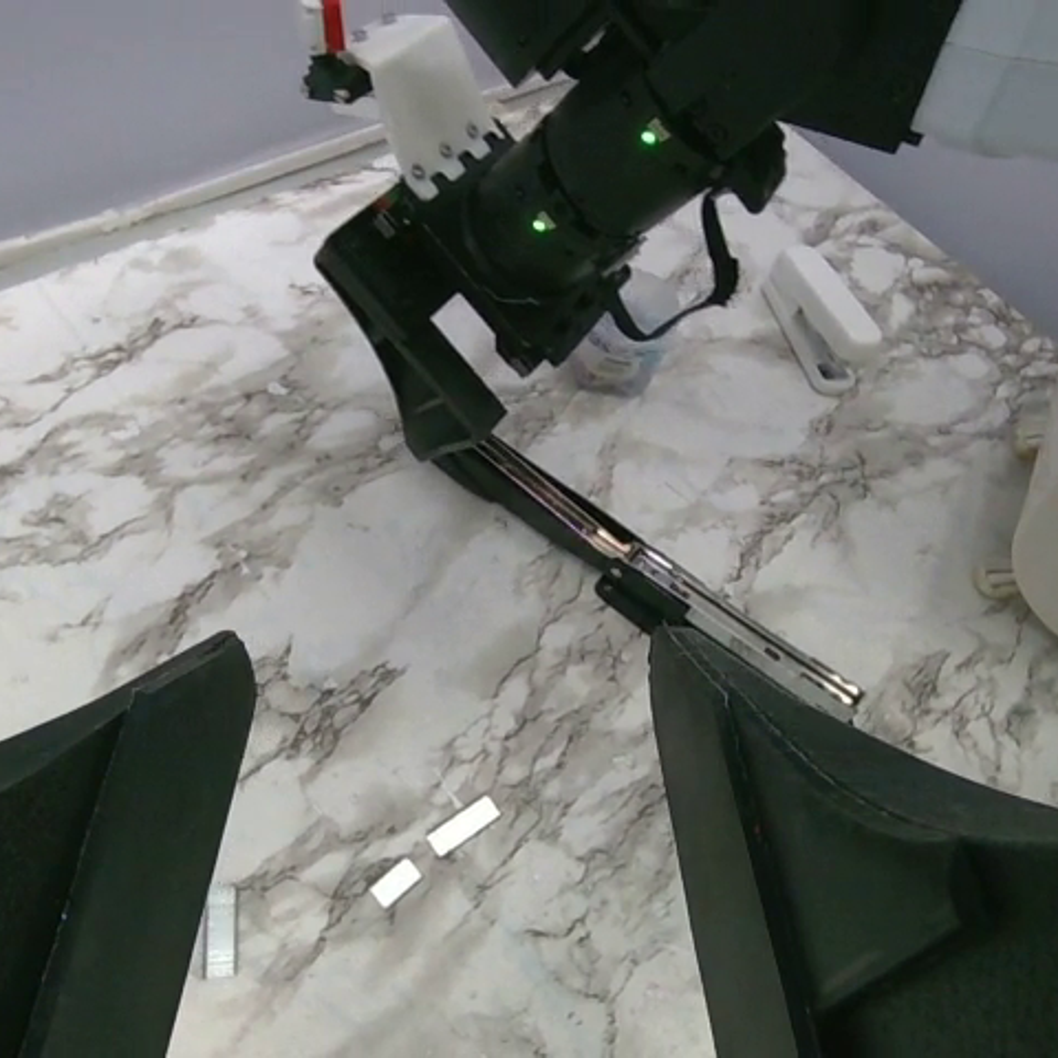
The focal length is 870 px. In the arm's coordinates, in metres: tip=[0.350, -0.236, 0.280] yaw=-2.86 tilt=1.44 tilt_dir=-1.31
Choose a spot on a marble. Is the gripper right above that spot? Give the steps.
Marble: at (102, 463)
Spot straight below the gripper: (374, 911)
Error right in the picture ≈ -0.157 m
Error up in the picture ≈ 0.217 m
Picture right, in the arm's axes = (cos(yaw), sin(yaw)) = (cos(-2.86), sin(-2.86)) = (-0.961, -0.278)
Picture up, in the arm's axes = (-sin(yaw), cos(yaw)) = (0.278, -0.961)
Move = error right × picture right + error up × picture up = -0.157 × (-0.961, -0.278) + 0.217 × (0.278, -0.961) = (0.211, -0.165) m
Target = tip + move = (0.350, -0.236) + (0.211, -0.165) = (0.561, -0.401) m
Distance to move = √(0.211² + (-0.165)²) = 0.268 m
Lined up (within 0.02 m)? 0.268 ≥ 0.02, so no
